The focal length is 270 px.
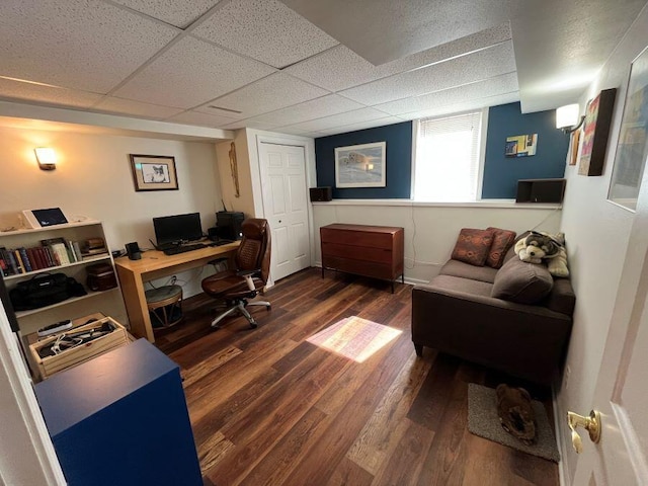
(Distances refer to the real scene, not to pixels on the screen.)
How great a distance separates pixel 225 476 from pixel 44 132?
3.23m

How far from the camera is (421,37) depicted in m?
1.23

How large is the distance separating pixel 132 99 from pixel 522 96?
3120mm

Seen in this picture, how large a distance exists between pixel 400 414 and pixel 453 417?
32 centimetres

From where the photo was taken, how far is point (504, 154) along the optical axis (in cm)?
294

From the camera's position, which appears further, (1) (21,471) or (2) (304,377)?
(2) (304,377)

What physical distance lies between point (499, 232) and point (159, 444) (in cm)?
327

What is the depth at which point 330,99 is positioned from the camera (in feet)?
7.61

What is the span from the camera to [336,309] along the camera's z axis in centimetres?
311

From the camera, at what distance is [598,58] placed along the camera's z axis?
1.47m

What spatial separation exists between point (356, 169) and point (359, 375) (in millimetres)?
2902

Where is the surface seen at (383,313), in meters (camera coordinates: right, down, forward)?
(0.66, 0.79, 2.96)

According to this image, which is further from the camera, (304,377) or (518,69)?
(304,377)

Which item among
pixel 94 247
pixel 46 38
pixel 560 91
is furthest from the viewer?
pixel 94 247

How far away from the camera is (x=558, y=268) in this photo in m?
1.85

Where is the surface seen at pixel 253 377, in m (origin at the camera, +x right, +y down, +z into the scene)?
(-0.55, 1.06, 2.10)

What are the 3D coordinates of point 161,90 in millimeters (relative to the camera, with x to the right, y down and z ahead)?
(-1165, -1093, 1905)

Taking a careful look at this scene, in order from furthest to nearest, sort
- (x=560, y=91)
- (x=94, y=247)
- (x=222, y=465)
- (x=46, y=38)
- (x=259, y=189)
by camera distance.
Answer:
(x=259, y=189), (x=94, y=247), (x=560, y=91), (x=222, y=465), (x=46, y=38)

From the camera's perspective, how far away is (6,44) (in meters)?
1.21

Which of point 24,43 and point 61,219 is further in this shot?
point 61,219

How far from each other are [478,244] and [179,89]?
3.12m

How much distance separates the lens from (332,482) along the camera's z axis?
4.40ft

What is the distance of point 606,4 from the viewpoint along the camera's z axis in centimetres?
98
